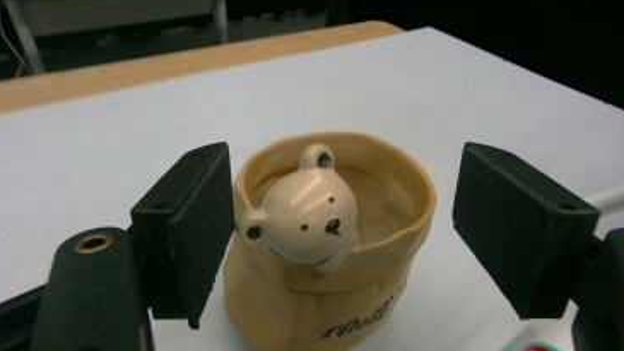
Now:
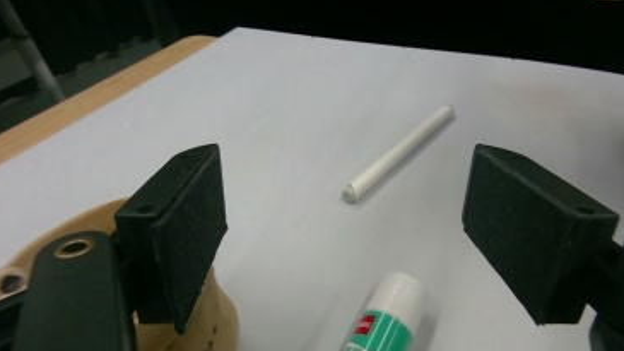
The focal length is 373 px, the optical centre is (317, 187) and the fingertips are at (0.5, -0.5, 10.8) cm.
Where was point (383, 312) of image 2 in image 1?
[558, 350]
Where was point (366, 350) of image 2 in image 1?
out of view
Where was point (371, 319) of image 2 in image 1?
out of view
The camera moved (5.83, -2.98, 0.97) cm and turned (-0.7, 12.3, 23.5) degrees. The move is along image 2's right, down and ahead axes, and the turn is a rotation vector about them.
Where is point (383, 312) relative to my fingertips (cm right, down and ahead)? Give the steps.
Match in image 1: (558, 350)
Lens distortion: small
Without the rotation = (558, 350) rotated by (0.7, -12.3, -23.5) degrees = (495, 245)
Disparity in x = 495 - 383 = 112 px
Pixels from centre = 495 - 317 = 178 px
Depth = (focal length × move right - pixels from centre × move ahead) / disparity = (373 × 5.83 - 178 × 0.97) / 112 = (2174.59 - 172.66) / 112 = 2001.93 / 112 = 17.9 cm
Right of the camera = (x - centre x) × depth / focal length = (383 - 317) × 17.9 / 373 = 3.2 cm
Down from the camera = (y - centre y) × depth / focal length = (312 - 187) × 17.9 / 373 = 6.0 cm
From the fingertips = (right, down, depth) - fingertips = (3.2, 6.0, 17.9) - (0.5, -0.5, 10.8) = (2.7, 6.5, 7.1) cm
If I closed now, would that point be between the fingertips? no
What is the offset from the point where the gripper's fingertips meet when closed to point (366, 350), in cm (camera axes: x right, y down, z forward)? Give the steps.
Match in image 1: out of view, so can't triangulate
Depth ≈ 16.0 cm
Right of the camera = (x - centre x) × depth / focal length = (366 - 317) × 16.0 / 373 = 2.1 cm
Down from the camera = (y - centre y) × depth / focal length = (350 - 187) × 16.0 / 373 = 7.0 cm
From the fingertips = (right, down, depth) - fingertips = (2.1, 7.0, 16.0) - (0.5, -0.5, 10.8) = (1.6, 7.5, 5.2) cm
If I closed now, would that point be between the fingertips? no
